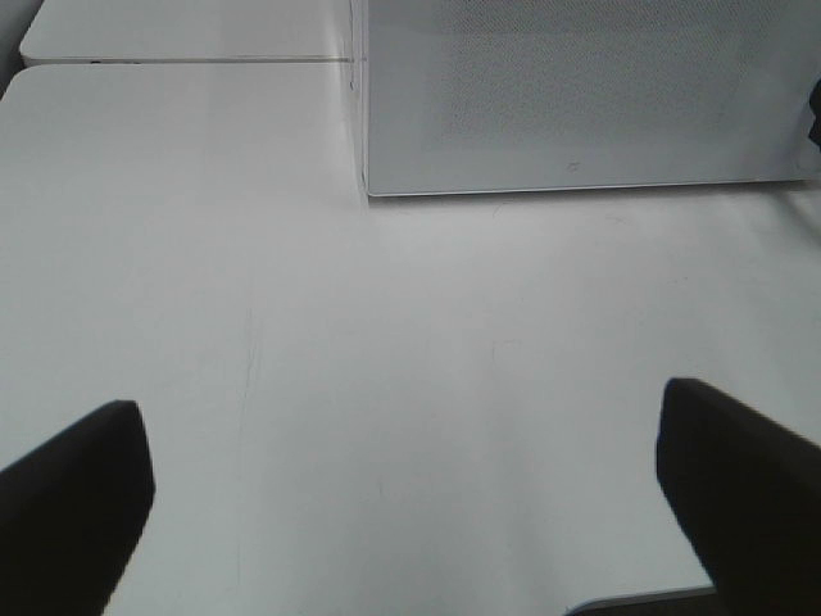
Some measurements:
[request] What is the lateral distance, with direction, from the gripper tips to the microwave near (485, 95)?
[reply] 6.3 cm to the right.
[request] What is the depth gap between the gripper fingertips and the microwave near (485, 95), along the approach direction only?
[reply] Roughly 38.5 cm.
